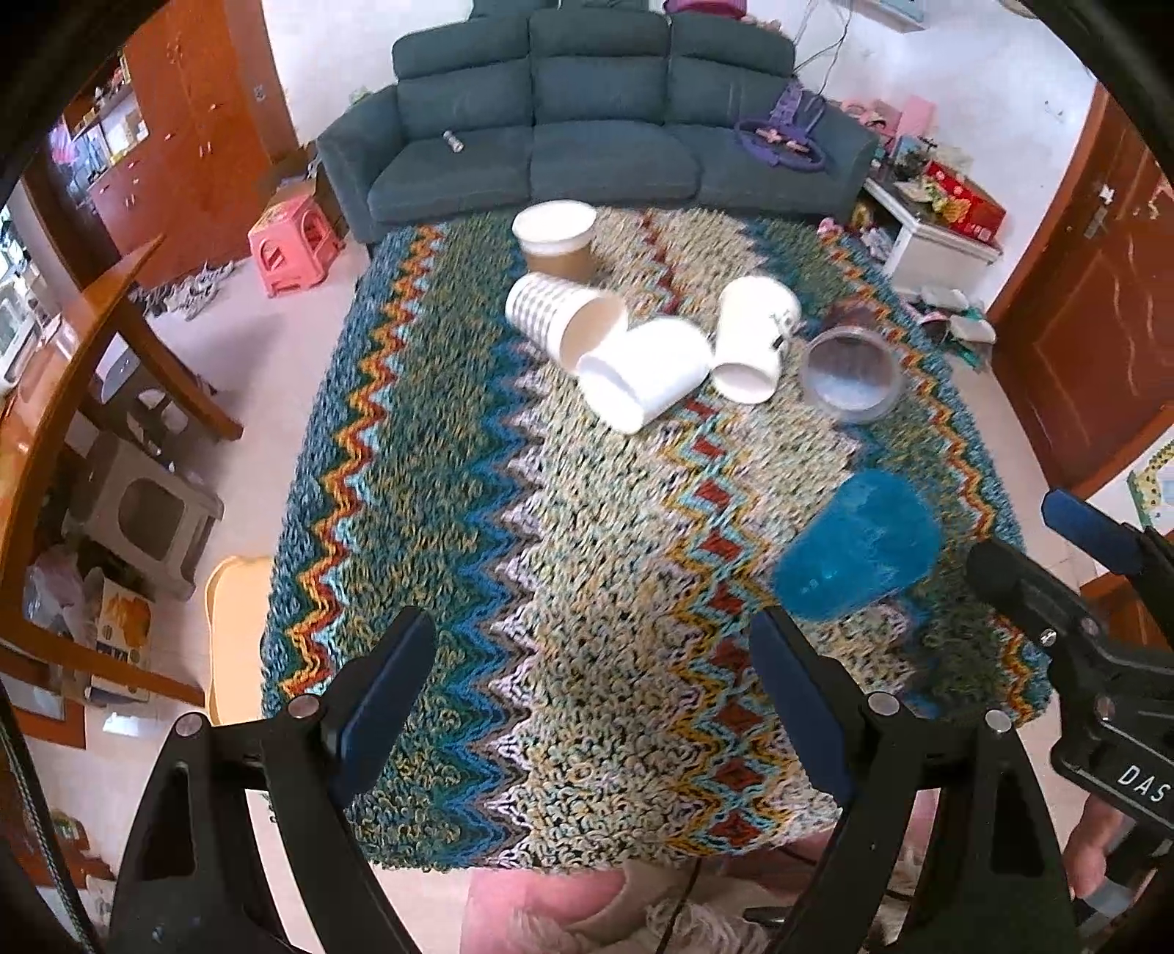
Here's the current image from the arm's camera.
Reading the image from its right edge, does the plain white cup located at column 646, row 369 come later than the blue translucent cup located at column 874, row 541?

yes

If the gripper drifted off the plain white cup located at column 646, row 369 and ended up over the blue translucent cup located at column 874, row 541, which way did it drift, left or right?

right

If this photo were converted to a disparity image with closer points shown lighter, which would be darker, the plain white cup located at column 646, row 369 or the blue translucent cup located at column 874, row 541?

the plain white cup

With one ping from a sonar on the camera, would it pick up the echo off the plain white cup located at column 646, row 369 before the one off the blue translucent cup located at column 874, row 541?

no

